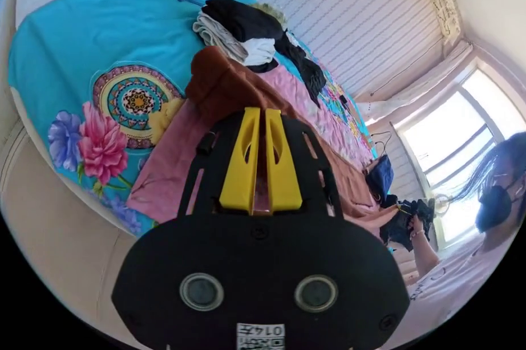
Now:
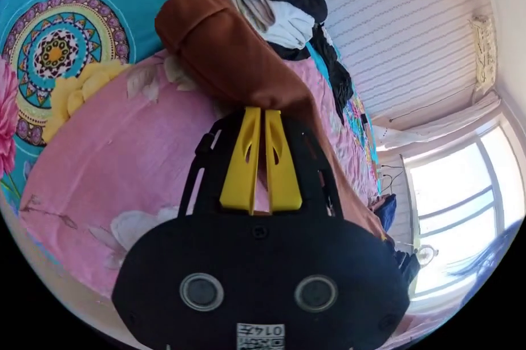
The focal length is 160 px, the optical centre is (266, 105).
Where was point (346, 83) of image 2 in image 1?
[316, 74]
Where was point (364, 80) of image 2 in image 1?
[336, 66]
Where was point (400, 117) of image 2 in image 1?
[379, 89]
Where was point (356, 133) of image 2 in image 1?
[337, 113]
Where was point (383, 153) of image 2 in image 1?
[373, 125]
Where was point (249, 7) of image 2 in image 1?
[230, 49]
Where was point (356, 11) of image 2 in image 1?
[313, 8]
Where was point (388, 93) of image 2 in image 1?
[361, 71]
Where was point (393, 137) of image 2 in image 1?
[379, 108]
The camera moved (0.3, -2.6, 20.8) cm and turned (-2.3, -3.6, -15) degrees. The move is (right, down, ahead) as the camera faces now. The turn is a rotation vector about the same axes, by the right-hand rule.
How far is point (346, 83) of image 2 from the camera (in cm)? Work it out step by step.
In image 1: (316, 74)
Lens distortion: too large to triangulate
Depth ≈ 97.2 cm
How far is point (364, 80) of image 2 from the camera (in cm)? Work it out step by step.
In image 1: (336, 66)
Lens distortion: too large to triangulate
Depth ≈ 184.7 cm
